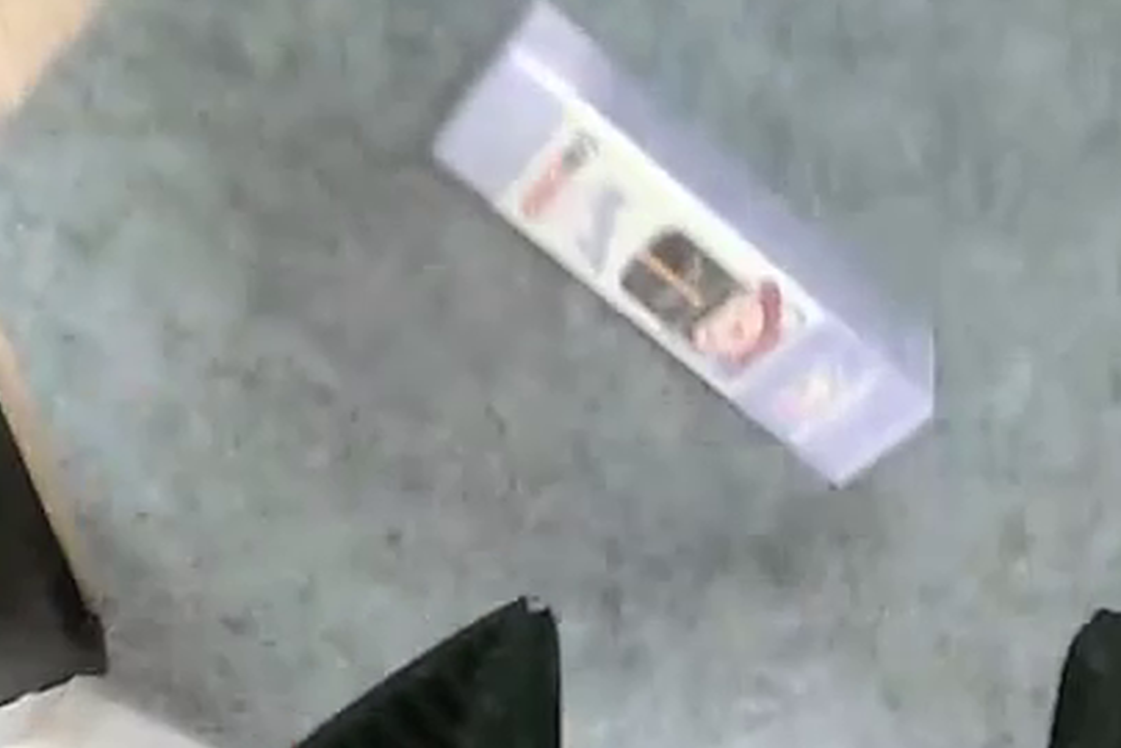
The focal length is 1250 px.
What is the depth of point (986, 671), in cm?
18.1
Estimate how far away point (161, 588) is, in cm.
20.0
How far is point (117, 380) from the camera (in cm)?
17.3
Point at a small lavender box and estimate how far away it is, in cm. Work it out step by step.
Pixel: (745, 295)
Endpoints: (483, 74), (912, 433)
Size in the image = √((912 - 483)² + (433 - 74)²) = 559 px
Physical size ≈ 6.7 cm
Depth = focal length × physical size / size in the image = 1250 × 6.7 / 559 = 15.0 cm
